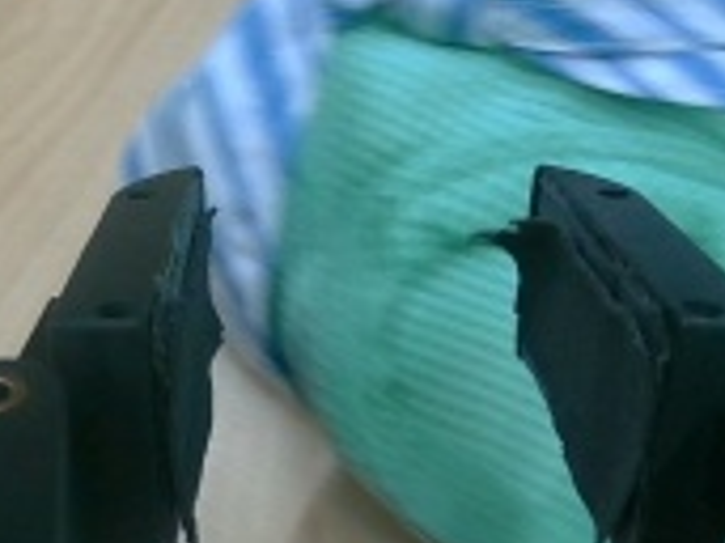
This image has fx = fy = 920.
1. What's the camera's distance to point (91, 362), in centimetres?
7.1 cm
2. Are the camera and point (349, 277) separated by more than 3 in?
yes
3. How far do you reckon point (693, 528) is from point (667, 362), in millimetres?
15 mm
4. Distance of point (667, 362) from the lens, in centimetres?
7.4 cm
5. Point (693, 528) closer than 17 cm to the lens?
yes
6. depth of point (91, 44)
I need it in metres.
0.175 m
